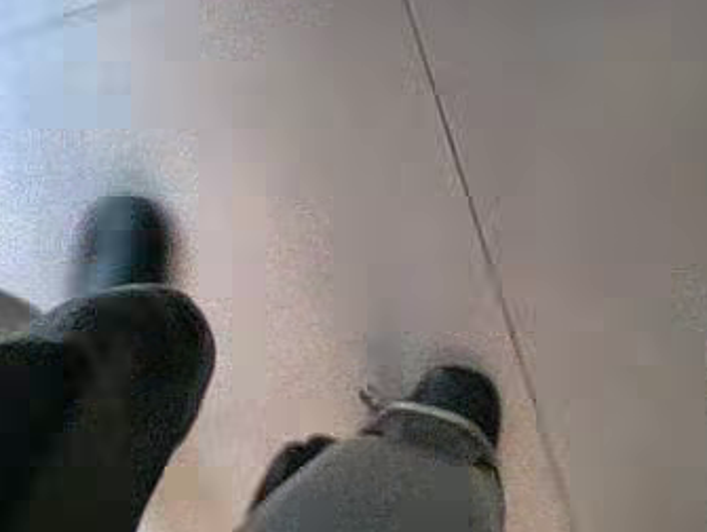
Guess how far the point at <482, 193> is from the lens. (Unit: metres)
0.612m.

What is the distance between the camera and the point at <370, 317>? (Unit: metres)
0.628m.

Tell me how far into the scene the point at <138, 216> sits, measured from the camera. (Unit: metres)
0.648m.

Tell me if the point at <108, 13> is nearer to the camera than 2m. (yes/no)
Yes.

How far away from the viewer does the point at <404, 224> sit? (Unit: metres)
0.622m.

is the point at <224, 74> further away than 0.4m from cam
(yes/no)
Yes.

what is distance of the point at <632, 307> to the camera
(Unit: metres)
0.598m.

